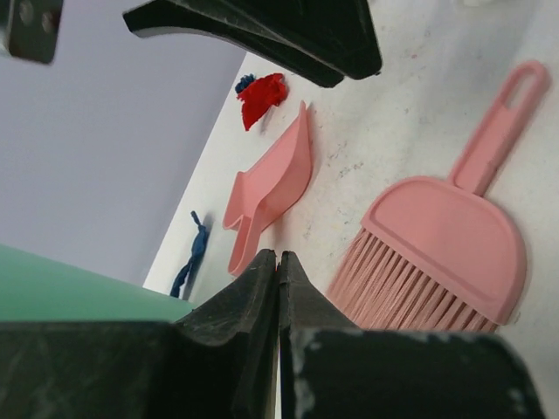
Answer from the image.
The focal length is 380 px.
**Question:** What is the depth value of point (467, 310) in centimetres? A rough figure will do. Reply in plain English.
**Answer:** Somewhere near 20cm.

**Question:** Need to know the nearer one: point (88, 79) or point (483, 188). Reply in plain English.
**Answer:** Going with point (483, 188).

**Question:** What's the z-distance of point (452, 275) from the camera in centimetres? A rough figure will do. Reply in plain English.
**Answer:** Approximately 21cm.

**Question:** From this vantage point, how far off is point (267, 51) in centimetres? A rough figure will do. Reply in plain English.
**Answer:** 20cm.

